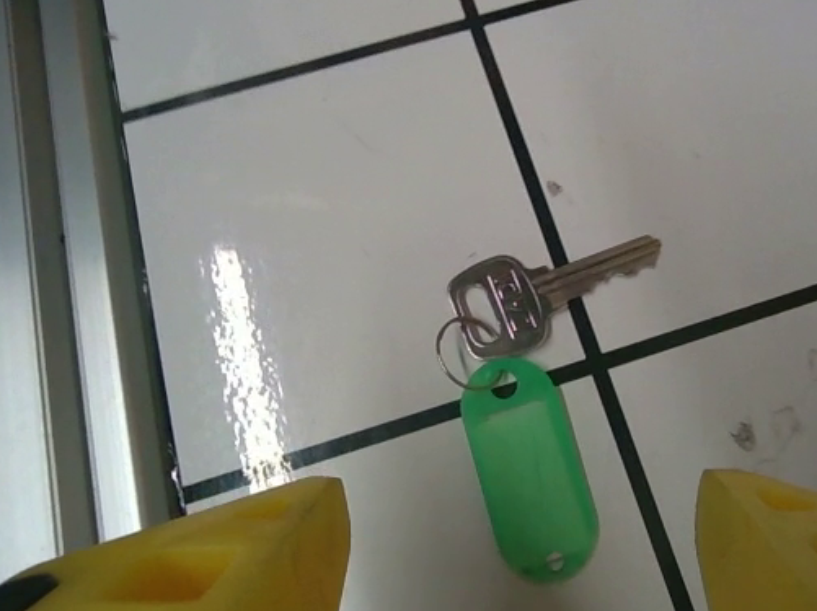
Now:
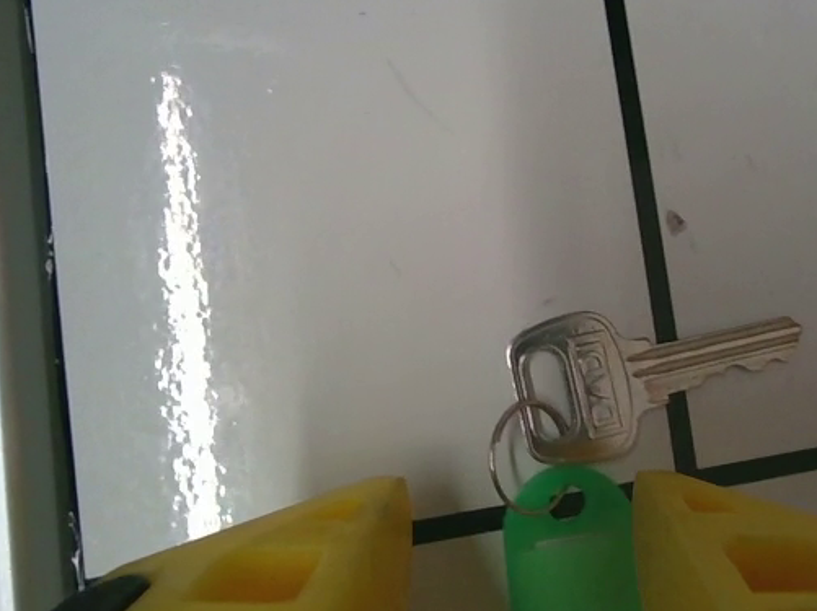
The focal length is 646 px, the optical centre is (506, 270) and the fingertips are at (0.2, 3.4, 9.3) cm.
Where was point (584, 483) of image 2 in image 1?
[516, 369]
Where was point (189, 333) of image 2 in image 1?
[235, 313]
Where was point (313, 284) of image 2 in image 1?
[312, 269]
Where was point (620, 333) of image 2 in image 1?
[525, 266]
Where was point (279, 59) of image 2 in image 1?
[277, 136]
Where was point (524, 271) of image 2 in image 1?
[452, 237]
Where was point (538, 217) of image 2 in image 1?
[457, 201]
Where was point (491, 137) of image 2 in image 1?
[418, 157]
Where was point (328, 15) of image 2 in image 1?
[305, 104]
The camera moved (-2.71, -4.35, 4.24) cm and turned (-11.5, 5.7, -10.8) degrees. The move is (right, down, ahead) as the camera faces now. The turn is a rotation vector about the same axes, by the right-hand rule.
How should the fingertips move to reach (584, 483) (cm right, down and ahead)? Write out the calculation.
Match in image 1: (516, 369)
Lens distortion: small
Without the rotation = (516, 369) rotated by (11.5, -5.7, 10.8) degrees = (446, 233)
Shift in y = 233 - 483 = -250 px
Pixels from centre = 233 - 270 = -37 px
Depth = (focal length * move down - pixels from centre * move ahead) / shift = (646 * (-4.35) - (-37) * 4.24) / (-250) = (-2810.1 - (-156.88)) / (-250) = -2653.22 / (-250) = 10.6 cm
Right of the camera = (x - centre x) * depth / focal length = (584 - 506) * 10.6 / 646 = 1.3 cm
Down from the camera = (y - centre y) * depth / focal length = (483 - 270) * 10.6 / 646 = 3.5 cm
From the fingertips = (right, down, depth) - fingertips = (1.3, 3.5, 10.6) - (0.2, 3.4, 9.3) = (1.1, 0.1, 1.3) cm
Between the fingers? maybe
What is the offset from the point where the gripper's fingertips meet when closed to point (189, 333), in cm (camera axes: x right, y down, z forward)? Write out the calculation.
Match in image 1: (235, 313)
Lens distortion: small
Without the rotation = (235, 313) rotated by (11.5, -5.7, 10.8) degrees = (160, 121)
Shift in y = 121 - 333 = -212 px
Pixels from centre = 121 - 270 = -149 px
Depth = (focal length * move down - pixels from centre * move ahead) / shift = (646 * (-4.35) - (-149) * 4.24) / (-212) = (-2810.1 - (-631.76)) / (-212) = -2178.34 / (-212) = 10.3 cm
Right of the camera = (x - centre x) * depth / focal length = (189 - 506) * 10.3 / 646 = -5.1 cm
Down from the camera = (y - centre y) * depth / focal length = (333 - 270) * 10.3 / 646 = 1.0 cm
From the fingertips = (right, down, depth) - fingertips = (-5.1, 1.0, 10.3) - (0.2, 3.4, 9.3) = (-5.3, -2.4, 1.0) cm
Between the fingers? no
